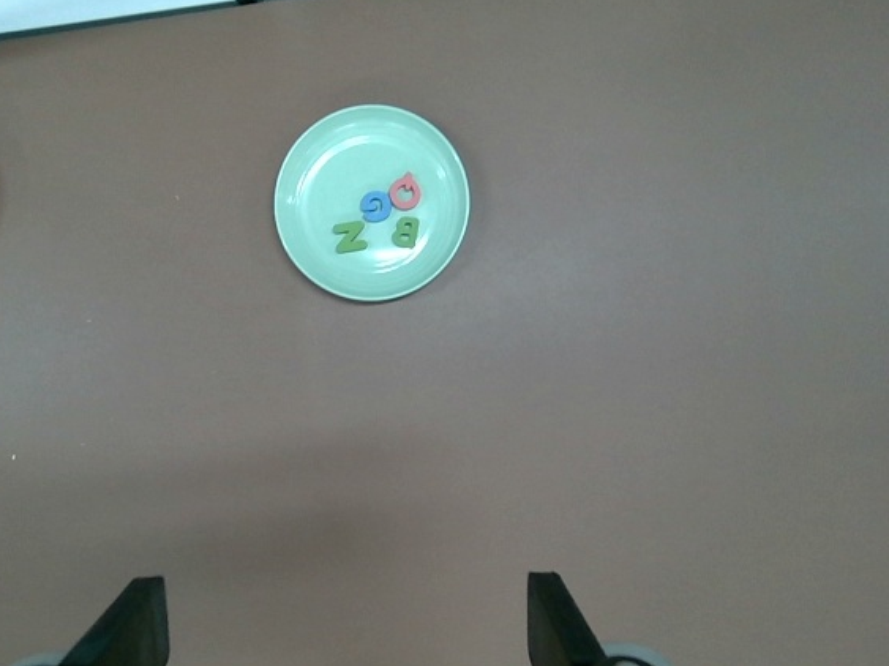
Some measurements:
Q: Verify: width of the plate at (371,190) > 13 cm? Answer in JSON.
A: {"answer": true}
